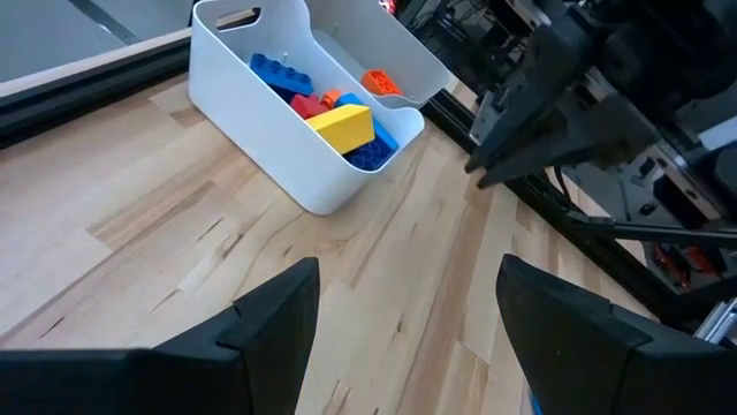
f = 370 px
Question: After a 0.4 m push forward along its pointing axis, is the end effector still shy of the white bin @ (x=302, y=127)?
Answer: No

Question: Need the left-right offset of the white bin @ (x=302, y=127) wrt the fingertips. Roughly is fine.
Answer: Left 0.06 m

